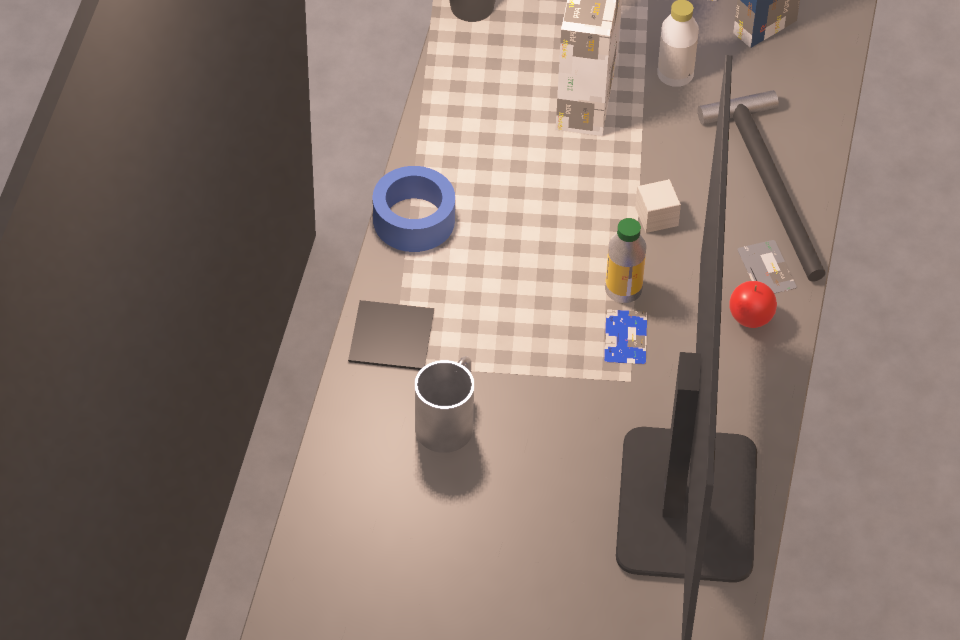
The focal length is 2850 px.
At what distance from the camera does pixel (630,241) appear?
3.68 m.
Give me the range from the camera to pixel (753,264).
3.81 m.
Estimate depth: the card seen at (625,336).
3.74 m.
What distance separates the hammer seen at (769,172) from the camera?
3.88 m.
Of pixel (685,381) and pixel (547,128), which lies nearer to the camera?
Pixel (685,381).
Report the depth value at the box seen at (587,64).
3.84 m.
